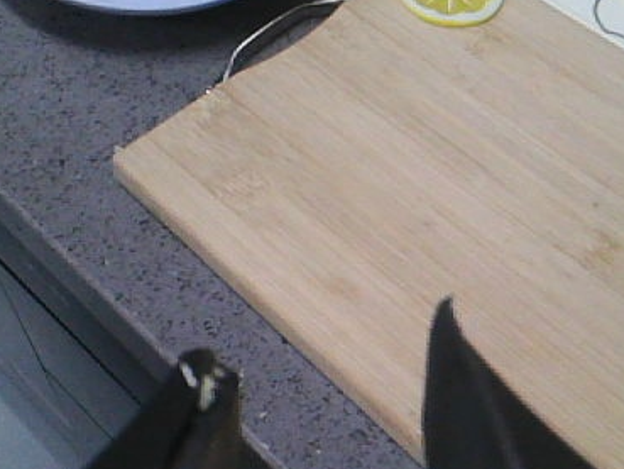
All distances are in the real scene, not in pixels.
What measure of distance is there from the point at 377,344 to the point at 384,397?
2.1cm

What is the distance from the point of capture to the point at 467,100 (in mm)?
408

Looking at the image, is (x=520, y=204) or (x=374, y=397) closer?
(x=374, y=397)

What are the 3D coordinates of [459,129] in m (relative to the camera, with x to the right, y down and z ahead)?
(0.071, -0.050, 0.397)

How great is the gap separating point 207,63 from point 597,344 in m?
0.236

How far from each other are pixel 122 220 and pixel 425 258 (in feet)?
0.447

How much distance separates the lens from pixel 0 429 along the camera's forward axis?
3.675ft

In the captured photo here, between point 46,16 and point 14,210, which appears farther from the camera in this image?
point 46,16

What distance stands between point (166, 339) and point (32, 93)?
0.155 metres

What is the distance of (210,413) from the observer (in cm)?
9.6

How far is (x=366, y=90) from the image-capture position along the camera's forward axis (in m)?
0.407

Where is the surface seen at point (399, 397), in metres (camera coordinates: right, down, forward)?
(0.034, 0.062, 0.323)

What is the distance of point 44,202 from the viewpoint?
0.380 metres

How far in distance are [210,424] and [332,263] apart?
0.258 metres

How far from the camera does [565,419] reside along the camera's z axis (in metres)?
0.321

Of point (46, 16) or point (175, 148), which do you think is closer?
point (175, 148)

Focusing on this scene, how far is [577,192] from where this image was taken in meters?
0.380

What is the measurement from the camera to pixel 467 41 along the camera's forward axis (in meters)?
0.430

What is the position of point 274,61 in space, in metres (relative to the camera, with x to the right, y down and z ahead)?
(-0.019, -0.087, 0.415)

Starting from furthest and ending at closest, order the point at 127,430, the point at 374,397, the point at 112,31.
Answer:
1. the point at 112,31
2. the point at 374,397
3. the point at 127,430

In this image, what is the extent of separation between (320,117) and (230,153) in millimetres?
48

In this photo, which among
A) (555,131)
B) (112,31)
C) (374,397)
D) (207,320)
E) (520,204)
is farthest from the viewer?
(112,31)

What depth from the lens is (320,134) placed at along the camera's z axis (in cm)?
39.0
